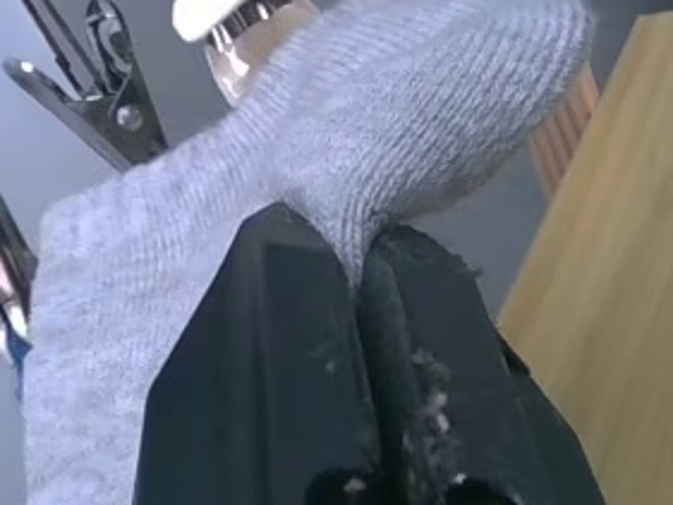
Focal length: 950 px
How far away from the viewer does the grey sock seen at (295, 151) sit? I need it in inches. No need to be exact.
4 inches
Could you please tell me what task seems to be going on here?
Picking up a sock
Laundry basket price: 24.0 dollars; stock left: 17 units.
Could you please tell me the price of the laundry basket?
The laundry basket costs 24.0 dollars.
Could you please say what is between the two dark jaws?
Part of a grey knit sock
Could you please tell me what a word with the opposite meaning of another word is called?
An antonym
Camera-to-point at (355, 360) range? I need it in inches. No need to be exact.
3 inches
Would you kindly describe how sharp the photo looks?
Somewhat soft and blurry
